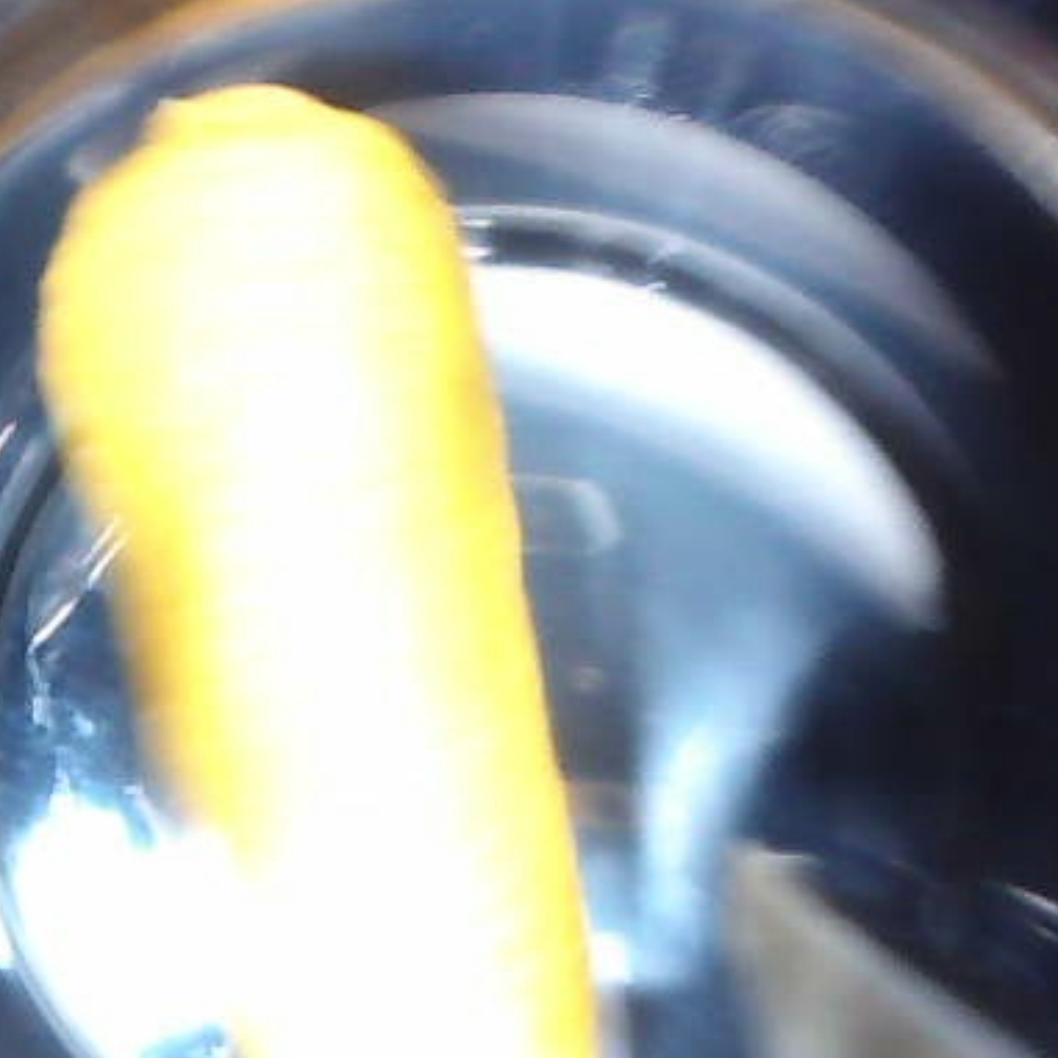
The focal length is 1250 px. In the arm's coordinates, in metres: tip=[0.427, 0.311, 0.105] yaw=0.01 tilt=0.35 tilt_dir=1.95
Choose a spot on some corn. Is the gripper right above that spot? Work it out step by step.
Corn: at (323, 698)
Spot straight below the gripper: (368, 935)
Offset right in the image ≈ -0.003 m
Offset up in the image ≈ 0.024 m
Image right, in the arm's axes = (cos(yaw), sin(yaw)) = (cos(0.01), sin(0.01)) = (1.000, 0.010)
Image up, in the arm's axes = (-sin(yaw), cos(yaw)) = (-0.010, 1.000)
Move = offset right · image right + offset up · image up = -0.003 · (1.000, 0.010) + 0.024 · (-0.010, 1.000) = (-0.003, 0.024) m
Target = tip + move = (0.427, 0.311) + (-0.003, 0.024) = (0.424, 0.335) m
Distance to move = √((-0.003)² + 0.024²) = 0.024 m
Lined up (within 0.02 m)? 0.024 ≥ 0.02, so no
